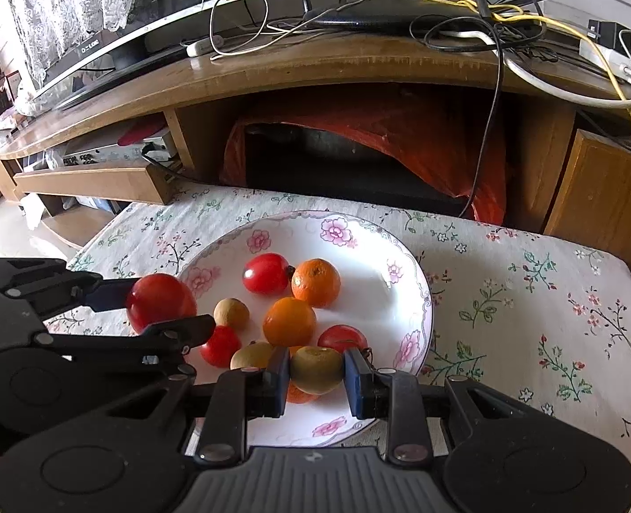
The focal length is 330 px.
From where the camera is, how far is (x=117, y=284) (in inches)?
6.48

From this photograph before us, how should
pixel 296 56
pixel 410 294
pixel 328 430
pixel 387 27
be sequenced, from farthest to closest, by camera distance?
pixel 387 27, pixel 296 56, pixel 410 294, pixel 328 430

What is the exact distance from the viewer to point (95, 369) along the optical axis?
0.306 ft

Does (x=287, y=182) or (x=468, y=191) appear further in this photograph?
(x=287, y=182)

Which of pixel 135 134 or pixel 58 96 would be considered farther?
pixel 58 96

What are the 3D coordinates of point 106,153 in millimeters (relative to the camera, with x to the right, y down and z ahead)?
(-321, -166, 419)

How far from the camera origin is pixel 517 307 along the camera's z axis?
200 mm

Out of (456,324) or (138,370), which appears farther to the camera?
(456,324)

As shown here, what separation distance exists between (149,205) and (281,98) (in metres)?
0.219

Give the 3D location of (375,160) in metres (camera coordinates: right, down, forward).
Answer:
(0.070, -0.114, 0.375)

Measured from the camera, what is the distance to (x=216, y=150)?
0.401 metres

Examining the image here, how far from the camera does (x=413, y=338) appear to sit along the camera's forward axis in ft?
0.577

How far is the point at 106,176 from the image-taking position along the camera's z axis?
379 mm

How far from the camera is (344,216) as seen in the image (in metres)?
0.248

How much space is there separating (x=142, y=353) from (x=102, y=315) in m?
0.194

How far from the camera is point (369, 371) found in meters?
0.104

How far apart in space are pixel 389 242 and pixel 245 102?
1.024ft

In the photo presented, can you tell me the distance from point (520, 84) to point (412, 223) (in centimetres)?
15.3

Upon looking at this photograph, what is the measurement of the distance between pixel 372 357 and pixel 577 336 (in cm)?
14.9

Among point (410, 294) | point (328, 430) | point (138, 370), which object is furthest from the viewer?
point (410, 294)

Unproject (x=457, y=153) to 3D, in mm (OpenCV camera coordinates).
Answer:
(167, -124, 353)

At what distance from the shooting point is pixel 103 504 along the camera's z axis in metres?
0.033

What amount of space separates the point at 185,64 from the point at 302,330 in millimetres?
425
